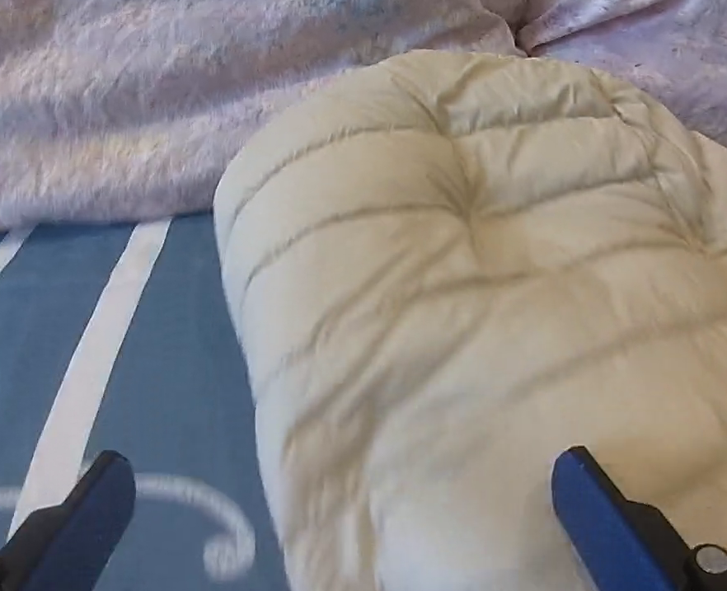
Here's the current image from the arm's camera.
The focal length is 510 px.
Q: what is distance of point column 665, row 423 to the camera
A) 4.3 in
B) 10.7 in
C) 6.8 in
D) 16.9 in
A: A
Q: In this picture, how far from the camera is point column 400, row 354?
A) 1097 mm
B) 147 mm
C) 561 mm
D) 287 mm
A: B
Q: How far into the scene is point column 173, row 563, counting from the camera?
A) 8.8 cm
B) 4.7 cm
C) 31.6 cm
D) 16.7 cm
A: D
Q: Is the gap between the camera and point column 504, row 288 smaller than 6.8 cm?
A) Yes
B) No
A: B
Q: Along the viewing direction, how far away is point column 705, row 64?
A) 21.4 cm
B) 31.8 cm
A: B
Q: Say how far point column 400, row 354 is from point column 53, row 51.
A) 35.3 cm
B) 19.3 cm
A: A
